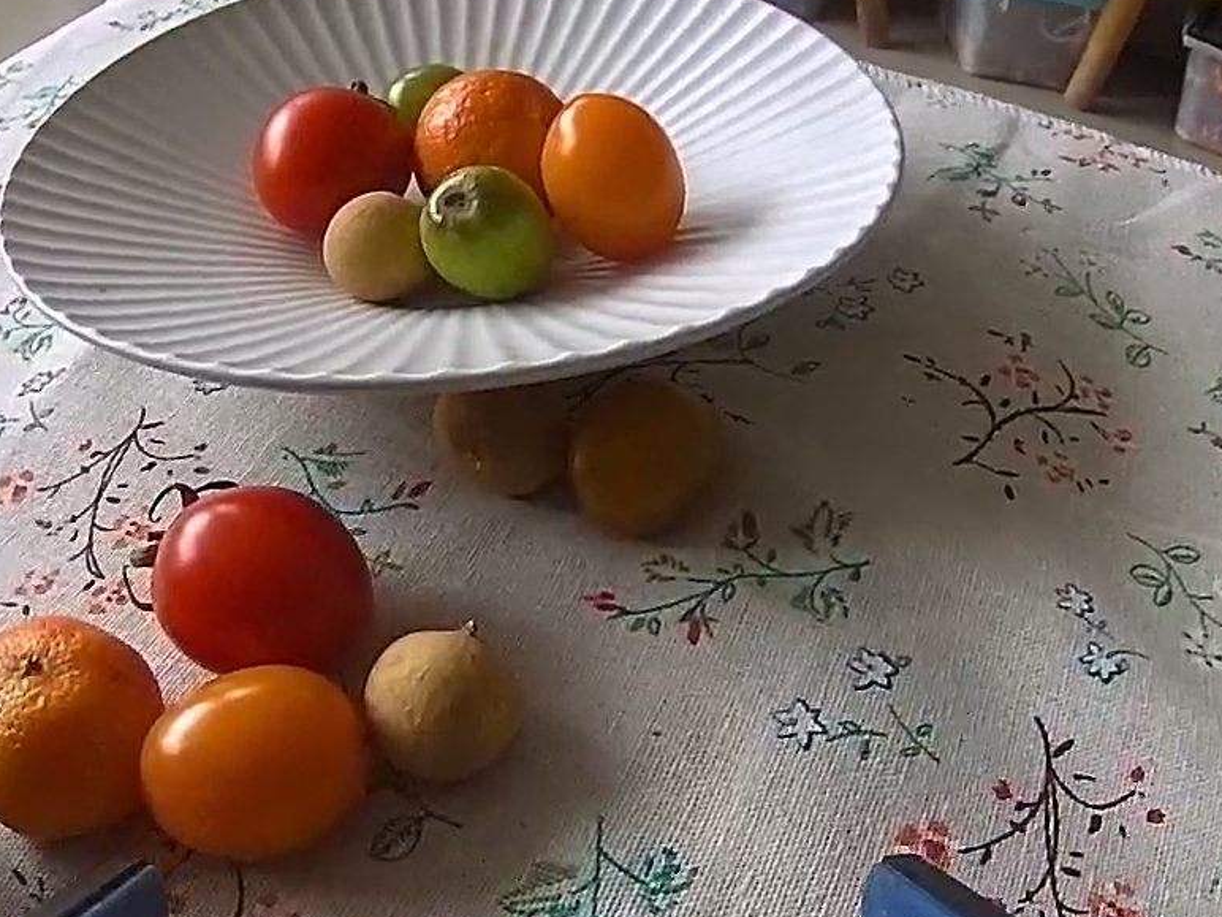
Can I get the width of the small green fruit located at (485, 232) in mm? 30
Quick one: is the orange tomato located at (607, 159) under 10 mm wide? No
How do the red tomato located at (255, 567) and the white ribbed bowl compare, which is closer to the camera? red tomato
